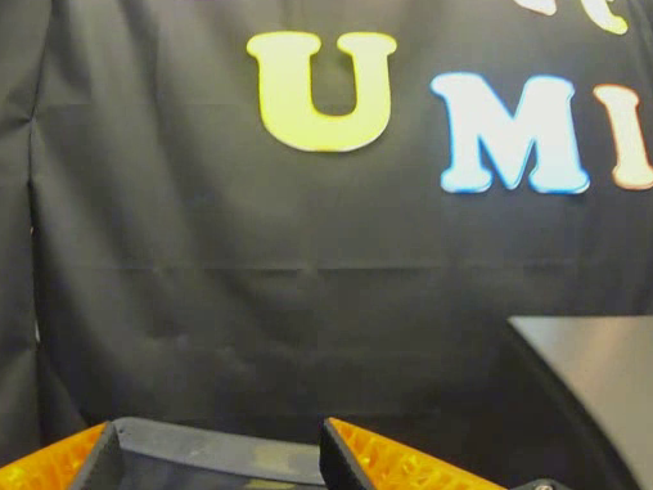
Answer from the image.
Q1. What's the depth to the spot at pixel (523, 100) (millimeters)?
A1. 843 mm

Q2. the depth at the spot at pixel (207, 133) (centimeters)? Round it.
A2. 81 cm

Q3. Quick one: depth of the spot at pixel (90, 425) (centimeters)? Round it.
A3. 75 cm

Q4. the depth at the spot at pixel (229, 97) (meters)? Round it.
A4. 0.83 m

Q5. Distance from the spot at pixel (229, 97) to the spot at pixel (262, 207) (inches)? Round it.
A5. 11 in

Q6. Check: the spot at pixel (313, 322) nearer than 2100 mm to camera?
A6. yep

